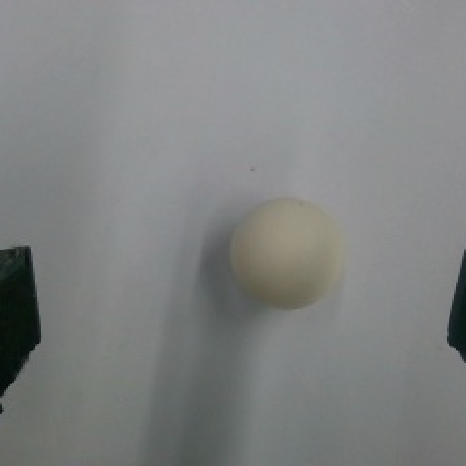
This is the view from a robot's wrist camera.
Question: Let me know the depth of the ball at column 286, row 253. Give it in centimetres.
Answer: It's roughly 14.0 centimetres from the lens.

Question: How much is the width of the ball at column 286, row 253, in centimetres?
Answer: I'd put it at 4.1 centimetres.

